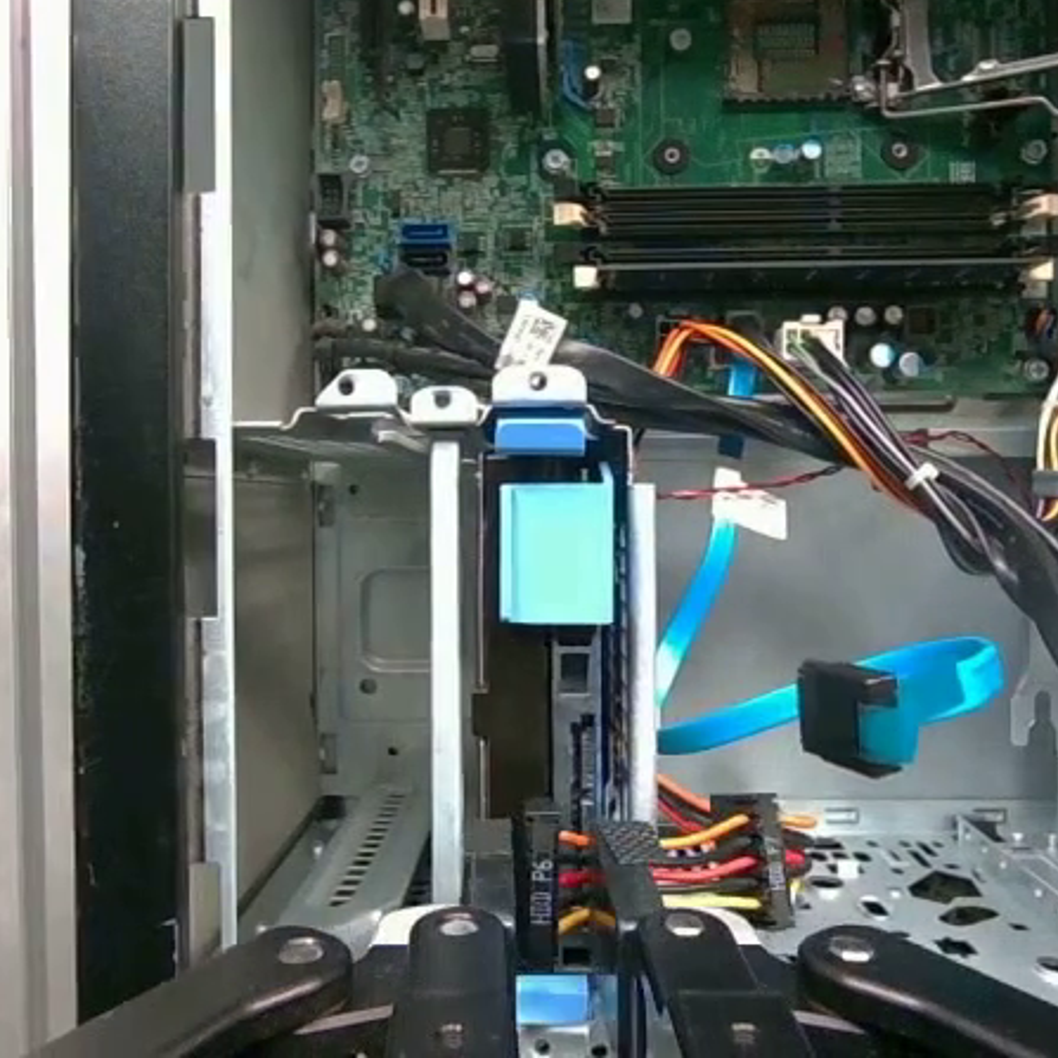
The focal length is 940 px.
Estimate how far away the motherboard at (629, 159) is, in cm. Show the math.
True span ≈ 24.4 cm
Endpoints: (318, 159), (1054, 159)
Apparent span = 1054 - 318 = 736 px
Distance = focal length · true span / apparent span = 940 · 24.4 / 736 = 31.2 cm
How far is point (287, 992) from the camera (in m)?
0.096
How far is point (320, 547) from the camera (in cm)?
33.4
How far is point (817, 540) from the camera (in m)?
0.328
